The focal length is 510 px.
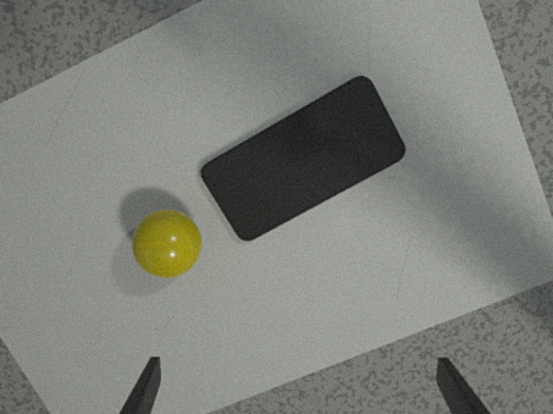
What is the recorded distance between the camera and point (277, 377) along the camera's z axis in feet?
1.430

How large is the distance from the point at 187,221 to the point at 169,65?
115mm

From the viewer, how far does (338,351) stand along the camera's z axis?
1.402 feet

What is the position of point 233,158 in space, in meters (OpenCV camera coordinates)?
(-0.032, -0.036, 0.380)

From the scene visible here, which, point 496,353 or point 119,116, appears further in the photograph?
point 496,353

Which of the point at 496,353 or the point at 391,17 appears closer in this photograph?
the point at 391,17

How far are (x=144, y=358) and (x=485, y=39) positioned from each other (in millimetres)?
366

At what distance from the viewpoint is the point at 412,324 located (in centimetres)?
41.9

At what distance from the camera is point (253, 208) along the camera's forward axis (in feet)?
1.277

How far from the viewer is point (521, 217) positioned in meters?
0.393

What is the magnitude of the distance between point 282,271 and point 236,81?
0.153m

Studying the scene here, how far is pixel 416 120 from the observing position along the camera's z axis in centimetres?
37.6

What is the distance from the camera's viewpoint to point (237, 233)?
1.296 feet

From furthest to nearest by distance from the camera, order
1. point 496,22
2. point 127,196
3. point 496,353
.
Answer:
point 496,353 > point 127,196 > point 496,22

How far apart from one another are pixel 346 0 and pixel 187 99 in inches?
5.25

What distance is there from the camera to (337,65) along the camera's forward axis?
1.208 ft

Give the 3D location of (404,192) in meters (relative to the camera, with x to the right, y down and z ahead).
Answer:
(0.098, -0.011, 0.391)
